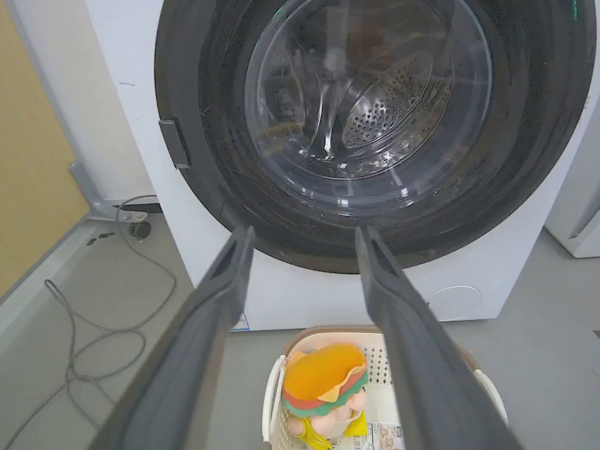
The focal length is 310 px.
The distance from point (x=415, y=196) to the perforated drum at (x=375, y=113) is 0.137 m.
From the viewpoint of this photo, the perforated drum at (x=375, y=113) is 0.433 m away.
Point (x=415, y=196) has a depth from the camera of 0.457 m.
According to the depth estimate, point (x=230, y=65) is 0.350 m from the camera.
